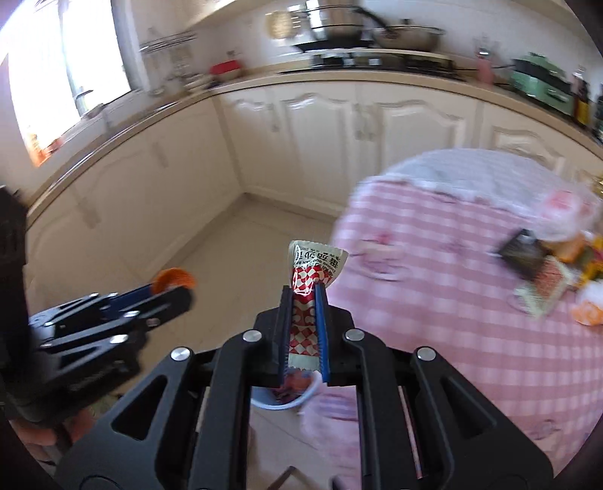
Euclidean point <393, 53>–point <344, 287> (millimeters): 877
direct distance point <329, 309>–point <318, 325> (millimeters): 10
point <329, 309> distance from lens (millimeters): 97
